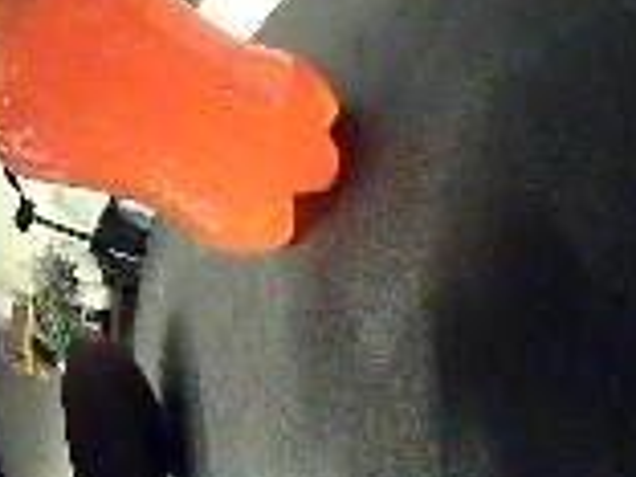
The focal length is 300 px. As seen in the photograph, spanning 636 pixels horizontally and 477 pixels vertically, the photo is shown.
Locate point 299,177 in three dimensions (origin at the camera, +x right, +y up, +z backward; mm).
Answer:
(-6, 19, -100)

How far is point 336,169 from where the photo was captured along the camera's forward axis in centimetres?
10.5

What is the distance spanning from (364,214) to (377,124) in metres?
0.034

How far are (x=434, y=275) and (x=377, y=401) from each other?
1.38 inches

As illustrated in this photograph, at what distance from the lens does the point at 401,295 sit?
7.4 centimetres

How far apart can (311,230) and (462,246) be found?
0.210ft

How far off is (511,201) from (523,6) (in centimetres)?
6.6

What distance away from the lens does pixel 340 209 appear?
105 mm

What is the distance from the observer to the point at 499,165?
0.059 meters

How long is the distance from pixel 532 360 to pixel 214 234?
0.316ft

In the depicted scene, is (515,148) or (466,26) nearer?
(515,148)

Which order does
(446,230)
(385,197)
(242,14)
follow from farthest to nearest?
(242,14), (385,197), (446,230)

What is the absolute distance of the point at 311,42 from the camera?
20.2 cm

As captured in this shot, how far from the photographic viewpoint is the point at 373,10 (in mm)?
143

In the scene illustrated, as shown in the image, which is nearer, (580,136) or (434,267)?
(580,136)

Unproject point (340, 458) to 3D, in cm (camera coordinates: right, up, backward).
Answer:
(0.1, -6.1, -7.9)

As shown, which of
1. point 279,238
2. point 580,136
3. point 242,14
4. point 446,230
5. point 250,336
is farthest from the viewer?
point 242,14

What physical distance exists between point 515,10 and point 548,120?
0.047 metres

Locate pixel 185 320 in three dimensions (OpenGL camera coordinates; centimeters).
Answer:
(-10.5, -6.2, -24.5)

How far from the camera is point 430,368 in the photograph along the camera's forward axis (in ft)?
0.204

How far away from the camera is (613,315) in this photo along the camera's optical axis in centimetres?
3.3

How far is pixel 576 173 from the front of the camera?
0.141 feet
